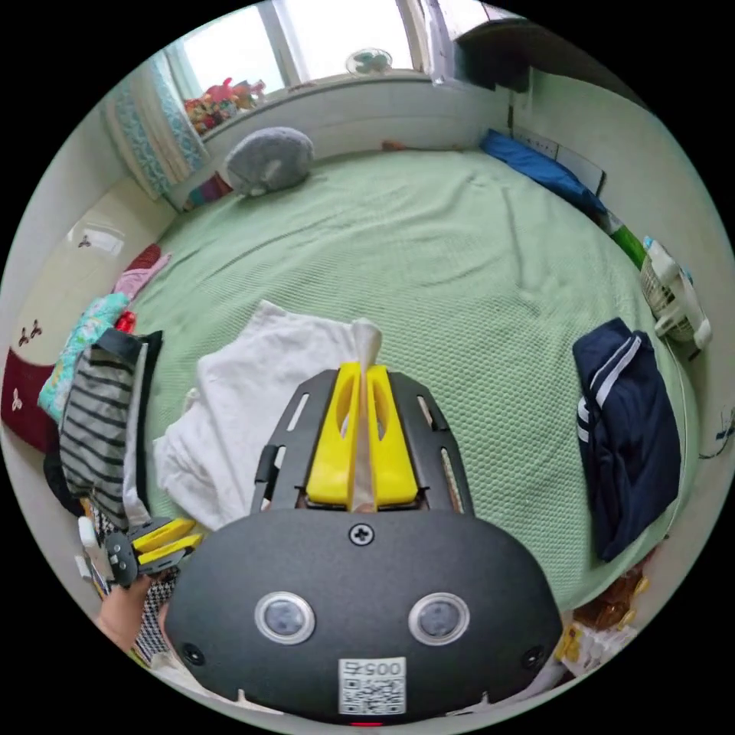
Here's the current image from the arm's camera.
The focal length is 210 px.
[request] Of the spot at column 524, row 496 and the spot at column 449, row 334, which one is farther from the camera?
Options: the spot at column 449, row 334 | the spot at column 524, row 496
[reply] the spot at column 449, row 334
[request] Could you tell me how far apart the spot at column 524, row 496 and the spot at column 230, row 338 really are?
Options: 95.4 cm | 23.8 cm | 47.7 cm
[reply] 47.7 cm
[request] what is distance of the spot at column 470, row 468 to the camera
Options: 35.5 cm | 5.4 cm | 18.9 cm | 10.1 cm
[reply] 18.9 cm
[request] If you measured from the camera, would the spot at column 438, row 258 or the spot at column 472, row 355 be closer?
Options: the spot at column 472, row 355 | the spot at column 438, row 258
[reply] the spot at column 472, row 355
[request] In this photo, does the spot at column 285, row 295 lie less than 20 cm from the point the shot was taken from?
Options: No | Yes
[reply] No
